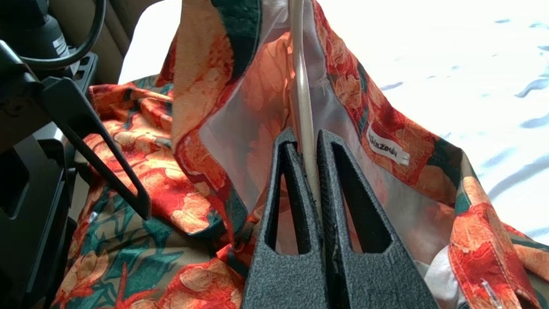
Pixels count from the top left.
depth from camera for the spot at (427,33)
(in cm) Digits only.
56.3
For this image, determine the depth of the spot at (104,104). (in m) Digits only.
0.534
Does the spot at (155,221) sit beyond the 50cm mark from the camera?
Nope
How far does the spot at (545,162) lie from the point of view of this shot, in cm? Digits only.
34.8
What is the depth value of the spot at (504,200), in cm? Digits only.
32.7
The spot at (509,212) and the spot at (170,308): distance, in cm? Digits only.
30.4
